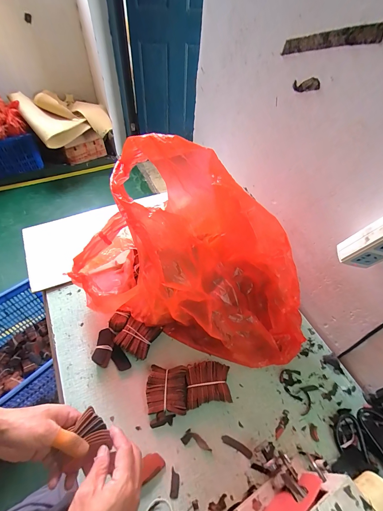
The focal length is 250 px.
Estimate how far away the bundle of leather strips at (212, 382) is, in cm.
49.2
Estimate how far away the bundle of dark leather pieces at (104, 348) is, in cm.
51.8
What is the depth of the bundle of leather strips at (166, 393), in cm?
46.9
